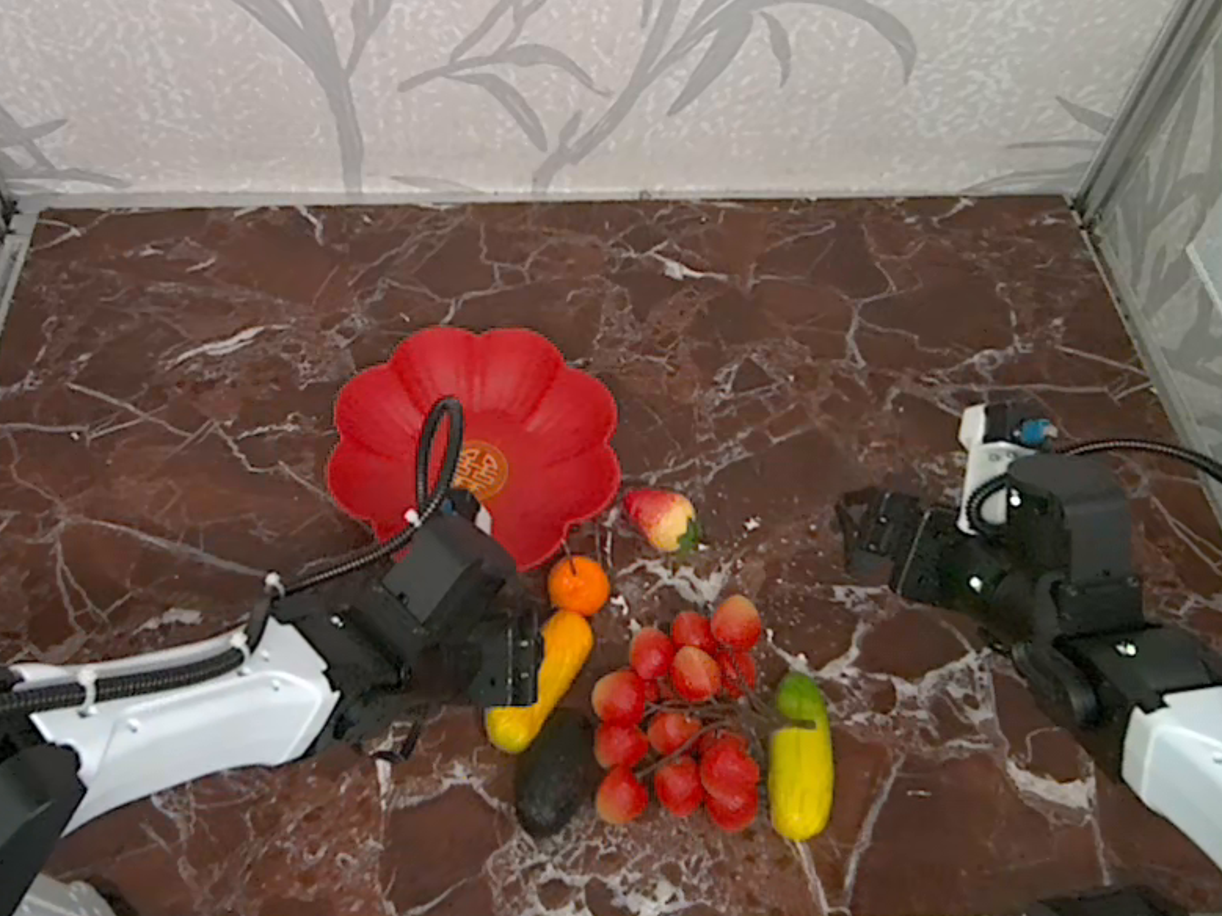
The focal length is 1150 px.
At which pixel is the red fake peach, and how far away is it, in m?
(669, 519), 0.949 m
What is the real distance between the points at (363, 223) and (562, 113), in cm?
24.0
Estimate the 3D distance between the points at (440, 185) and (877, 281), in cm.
47.2
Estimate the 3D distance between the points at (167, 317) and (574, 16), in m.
0.496
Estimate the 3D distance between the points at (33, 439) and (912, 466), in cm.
79.6
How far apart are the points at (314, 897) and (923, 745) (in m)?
0.463
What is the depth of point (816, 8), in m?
1.110
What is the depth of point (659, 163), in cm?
124.5
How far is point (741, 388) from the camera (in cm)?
109.2
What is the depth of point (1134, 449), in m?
1.054
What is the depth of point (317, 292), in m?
1.165
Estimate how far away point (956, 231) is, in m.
1.219
